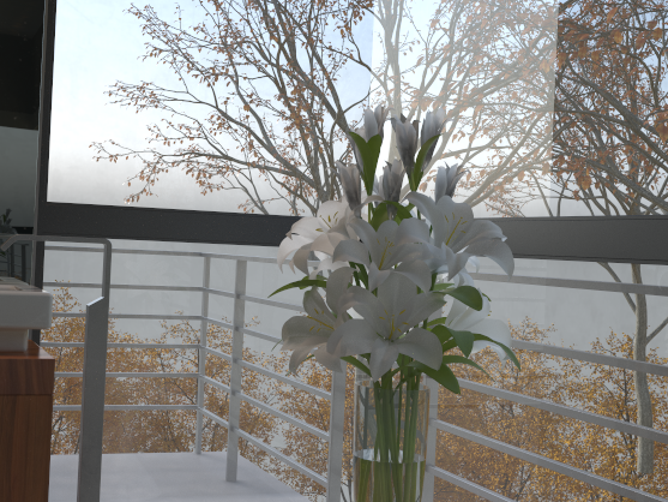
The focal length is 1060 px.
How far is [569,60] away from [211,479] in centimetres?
654

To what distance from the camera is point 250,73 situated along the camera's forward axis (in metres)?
5.75

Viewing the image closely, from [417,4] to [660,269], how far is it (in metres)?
2.22

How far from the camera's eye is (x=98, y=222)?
293cm

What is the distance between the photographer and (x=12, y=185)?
281 cm

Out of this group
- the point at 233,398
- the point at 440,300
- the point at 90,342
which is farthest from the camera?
the point at 233,398

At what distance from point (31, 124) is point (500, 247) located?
1493mm

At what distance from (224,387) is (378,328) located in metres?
6.82

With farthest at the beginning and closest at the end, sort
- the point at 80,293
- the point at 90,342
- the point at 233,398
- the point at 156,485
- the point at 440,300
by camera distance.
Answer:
1. the point at 233,398
2. the point at 156,485
3. the point at 80,293
4. the point at 90,342
5. the point at 440,300

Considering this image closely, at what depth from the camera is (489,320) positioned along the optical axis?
1980mm

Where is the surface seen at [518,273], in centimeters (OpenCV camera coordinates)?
(77, 9, 452)

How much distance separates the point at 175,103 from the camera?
5.53 metres

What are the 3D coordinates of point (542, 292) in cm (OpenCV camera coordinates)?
(84, 17, 437)

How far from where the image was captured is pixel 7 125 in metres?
2.81

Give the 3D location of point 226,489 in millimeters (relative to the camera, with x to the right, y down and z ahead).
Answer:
(-838, 1843, 8223)

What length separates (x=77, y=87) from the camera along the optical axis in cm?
519

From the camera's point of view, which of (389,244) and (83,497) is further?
(83,497)

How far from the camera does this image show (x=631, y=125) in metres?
12.8

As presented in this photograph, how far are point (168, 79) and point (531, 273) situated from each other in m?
2.22

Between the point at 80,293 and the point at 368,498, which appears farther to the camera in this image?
the point at 80,293

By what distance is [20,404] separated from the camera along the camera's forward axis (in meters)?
2.39

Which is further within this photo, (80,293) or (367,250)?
(80,293)

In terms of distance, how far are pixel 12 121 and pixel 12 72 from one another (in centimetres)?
13
